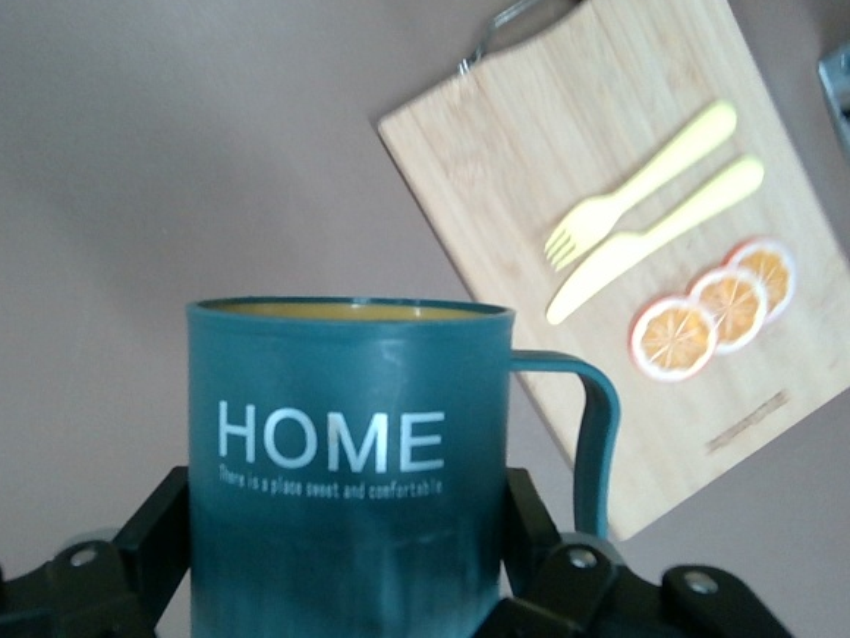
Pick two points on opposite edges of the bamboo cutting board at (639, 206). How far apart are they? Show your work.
Physical size ~ 32.2 cm
Edge pixels: (538, 37), (776, 436)
Size in pixels = sqrt((776 - 538)**2 + (436 - 37)**2) = 465 px
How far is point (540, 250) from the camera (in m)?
0.36
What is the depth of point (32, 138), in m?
0.33
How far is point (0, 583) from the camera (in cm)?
10.8
